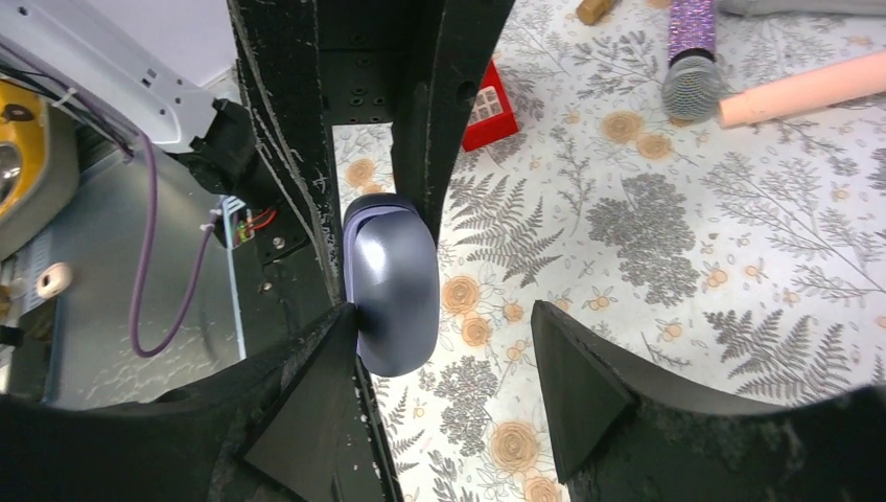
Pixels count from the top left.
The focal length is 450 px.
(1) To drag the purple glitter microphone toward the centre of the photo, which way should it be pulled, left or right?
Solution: left
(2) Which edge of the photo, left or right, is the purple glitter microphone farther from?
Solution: left
